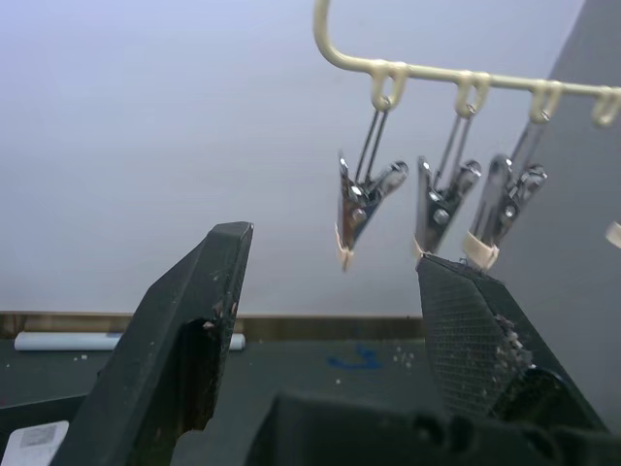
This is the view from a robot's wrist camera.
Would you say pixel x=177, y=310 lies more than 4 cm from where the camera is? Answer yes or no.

Yes

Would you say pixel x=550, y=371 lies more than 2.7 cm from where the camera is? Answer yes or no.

Yes

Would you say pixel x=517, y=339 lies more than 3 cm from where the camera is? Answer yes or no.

Yes

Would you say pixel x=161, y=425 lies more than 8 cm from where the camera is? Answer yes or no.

No

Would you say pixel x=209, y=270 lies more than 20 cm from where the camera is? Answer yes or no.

No

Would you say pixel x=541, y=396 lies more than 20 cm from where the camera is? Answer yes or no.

No

